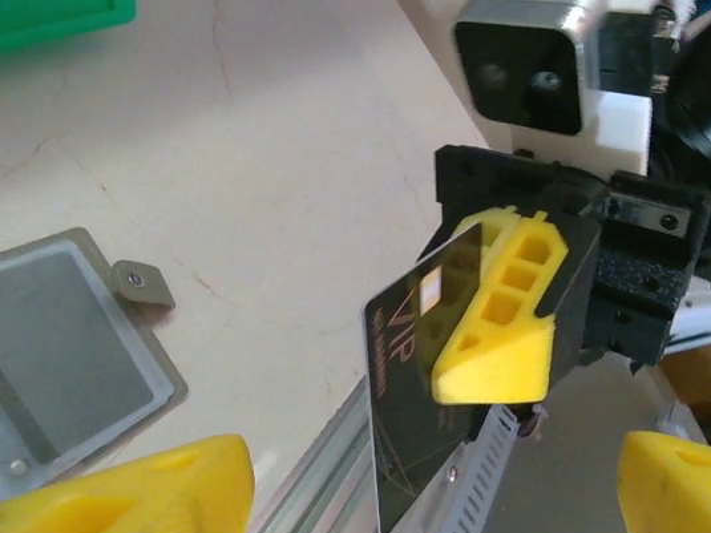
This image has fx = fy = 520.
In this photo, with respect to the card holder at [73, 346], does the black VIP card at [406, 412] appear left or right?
Right.

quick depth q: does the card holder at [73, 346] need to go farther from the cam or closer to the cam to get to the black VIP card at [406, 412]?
Closer.

